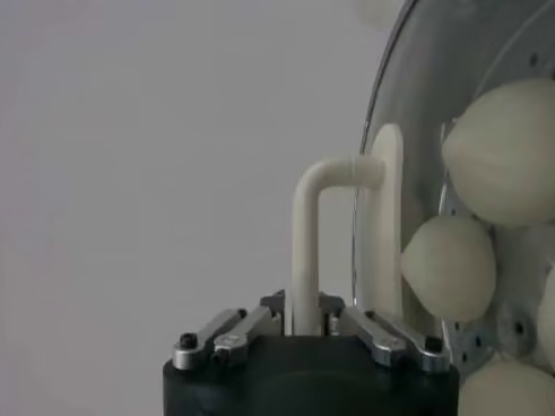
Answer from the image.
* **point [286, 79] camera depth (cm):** 53
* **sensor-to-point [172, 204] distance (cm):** 51
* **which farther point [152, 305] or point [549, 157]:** point [152, 305]
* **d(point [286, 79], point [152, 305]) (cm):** 36
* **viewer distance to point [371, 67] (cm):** 54
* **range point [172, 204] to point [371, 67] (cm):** 34
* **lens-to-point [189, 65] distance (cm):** 53
